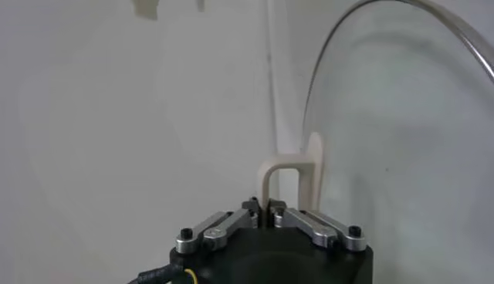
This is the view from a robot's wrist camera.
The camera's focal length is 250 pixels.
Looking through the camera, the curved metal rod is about 0.112 meters away.
